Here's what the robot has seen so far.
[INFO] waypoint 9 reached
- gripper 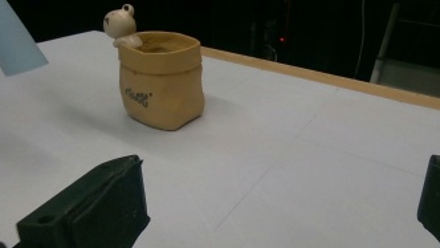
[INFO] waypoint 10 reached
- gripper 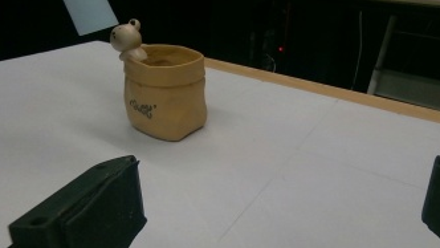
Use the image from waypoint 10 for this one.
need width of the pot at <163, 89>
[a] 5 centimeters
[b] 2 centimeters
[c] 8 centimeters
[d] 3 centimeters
[c]
